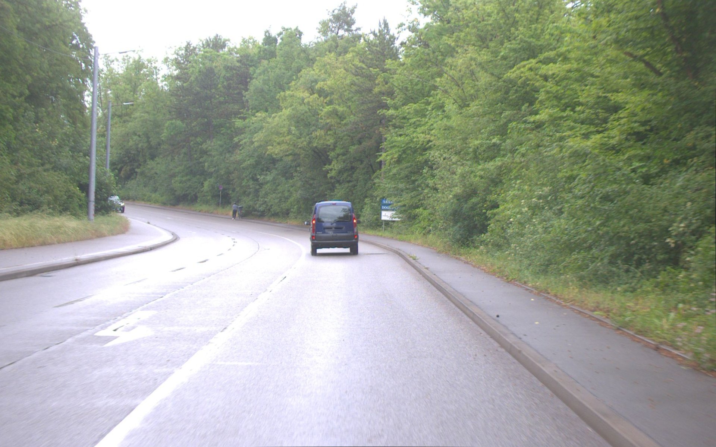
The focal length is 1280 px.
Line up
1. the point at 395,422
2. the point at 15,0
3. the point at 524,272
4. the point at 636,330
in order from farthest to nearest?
the point at 15,0
the point at 524,272
the point at 636,330
the point at 395,422

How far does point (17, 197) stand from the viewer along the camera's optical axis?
158 feet

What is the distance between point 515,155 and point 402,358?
25945 millimetres

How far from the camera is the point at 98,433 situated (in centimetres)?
846

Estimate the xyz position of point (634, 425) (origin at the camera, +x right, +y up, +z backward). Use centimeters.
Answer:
(181, -133, -827)

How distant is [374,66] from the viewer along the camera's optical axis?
245 ft

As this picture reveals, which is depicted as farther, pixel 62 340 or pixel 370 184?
pixel 370 184

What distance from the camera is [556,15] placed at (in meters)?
40.4

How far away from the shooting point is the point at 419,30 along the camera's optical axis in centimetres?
6601

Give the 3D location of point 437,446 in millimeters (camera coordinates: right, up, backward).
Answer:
(523, -1448, -8160)

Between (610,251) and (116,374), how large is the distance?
482 inches

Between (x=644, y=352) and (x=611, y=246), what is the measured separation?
9.91m

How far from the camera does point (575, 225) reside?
77.4 feet

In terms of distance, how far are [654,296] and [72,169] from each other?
164 ft

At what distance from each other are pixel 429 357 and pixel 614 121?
50.3ft

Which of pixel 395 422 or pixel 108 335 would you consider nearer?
pixel 395 422

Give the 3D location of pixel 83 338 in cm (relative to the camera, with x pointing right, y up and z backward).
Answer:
(-316, -138, -1481)

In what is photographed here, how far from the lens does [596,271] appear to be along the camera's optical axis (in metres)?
20.8

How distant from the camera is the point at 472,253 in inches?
1472

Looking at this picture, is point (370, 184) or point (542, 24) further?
point (370, 184)

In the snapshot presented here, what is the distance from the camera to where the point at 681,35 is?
21.4 metres

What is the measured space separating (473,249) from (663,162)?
1523 centimetres

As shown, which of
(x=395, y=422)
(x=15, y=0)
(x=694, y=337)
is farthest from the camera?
(x=15, y=0)
